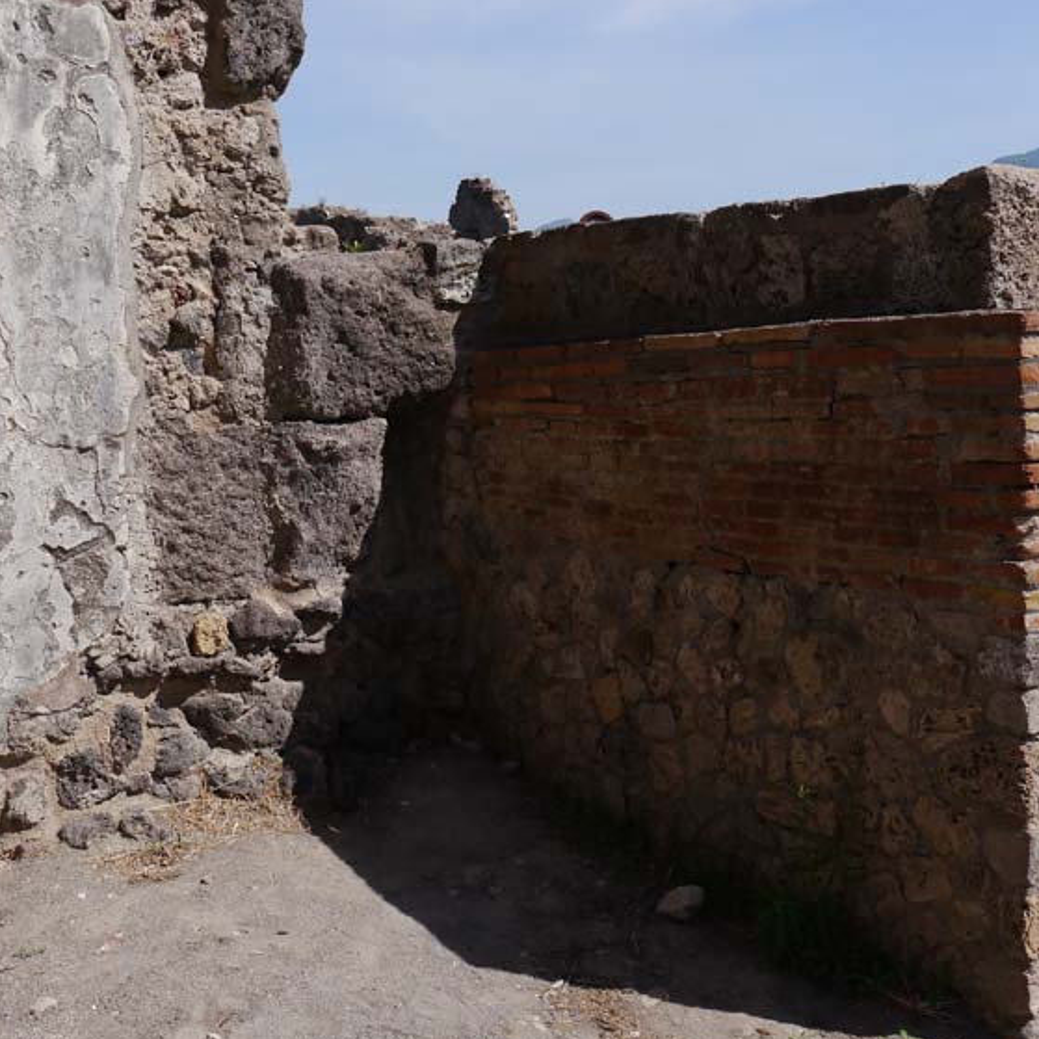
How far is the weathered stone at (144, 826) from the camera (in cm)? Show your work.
Edge pixels: (118, 823), (176, 829)
Actual size ≈ 16.4 cm
Apparent size = √((176 - 118)² + (829 - 823)²) = 58 px
Focal length ≈ 1510 px
Distance = focal length · actual size / apparent size = 1510 · 16.4 / 58 = 427.0 cm
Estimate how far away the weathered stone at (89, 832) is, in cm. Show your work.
Edge pixels: (60, 843), (111, 819)
Actual size ≈ 15.4 cm
Apparent size = √((111 - 60)² + (843 - 819)²) = 56 px
Distance = focal length · actual size / apparent size = 1510 · 15.4 / 56 = 415.2 cm
